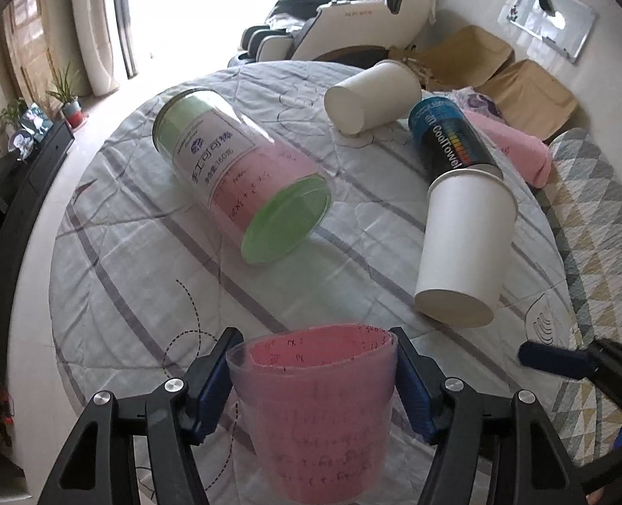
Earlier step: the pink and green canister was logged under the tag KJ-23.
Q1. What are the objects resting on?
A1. They are on a round table covered with a light quilted cloth that has grey stripes.

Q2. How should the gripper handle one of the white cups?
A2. Grip it gently around the side so that its thin wall is not crushed.

Q3. Could you estimate how far the point seen at (517, 147) is from the camera? Use a full sentence.
A3. The z-distance from the camera to the point seen at (517, 147) is 699 millimetres.

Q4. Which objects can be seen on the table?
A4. Two white cups, a pink and green canister, a dark printed container, and a pink-looking cup

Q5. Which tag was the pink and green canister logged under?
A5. It was logged under the tag KJ-23.

